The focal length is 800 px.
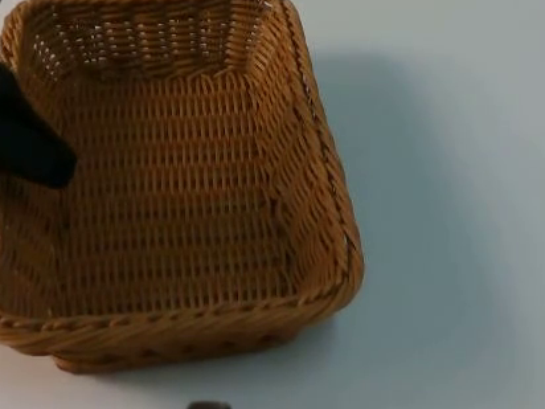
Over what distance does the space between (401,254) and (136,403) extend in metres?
0.185

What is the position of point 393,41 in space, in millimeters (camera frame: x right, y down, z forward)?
(96, -129, 649)

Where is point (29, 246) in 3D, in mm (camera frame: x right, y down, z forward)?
(-135, 24, 448)

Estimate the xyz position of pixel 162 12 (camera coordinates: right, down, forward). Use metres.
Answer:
(-0.076, -0.132, 0.564)

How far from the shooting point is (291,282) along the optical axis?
47.5cm

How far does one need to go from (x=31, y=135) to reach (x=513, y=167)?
320 millimetres

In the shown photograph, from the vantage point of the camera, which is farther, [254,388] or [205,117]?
[205,117]

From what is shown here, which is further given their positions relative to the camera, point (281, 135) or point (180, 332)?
point (281, 135)

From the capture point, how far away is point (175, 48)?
587 millimetres

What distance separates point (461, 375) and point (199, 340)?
5.75 inches

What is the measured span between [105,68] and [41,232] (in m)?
0.166

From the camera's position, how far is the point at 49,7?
21.69 inches

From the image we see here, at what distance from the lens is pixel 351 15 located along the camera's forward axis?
673mm

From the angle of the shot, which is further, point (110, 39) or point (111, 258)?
point (110, 39)

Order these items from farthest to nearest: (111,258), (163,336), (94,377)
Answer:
1. (111,258)
2. (94,377)
3. (163,336)

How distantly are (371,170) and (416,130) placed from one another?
5.4 centimetres

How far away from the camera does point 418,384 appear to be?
0.436 m

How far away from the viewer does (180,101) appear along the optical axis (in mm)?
585

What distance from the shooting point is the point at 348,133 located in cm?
57.5

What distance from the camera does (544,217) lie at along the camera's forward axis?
52.2 cm

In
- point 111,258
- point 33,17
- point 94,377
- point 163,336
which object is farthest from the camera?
point 33,17

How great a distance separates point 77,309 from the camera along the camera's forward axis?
0.459m

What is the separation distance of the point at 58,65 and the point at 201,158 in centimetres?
12.7
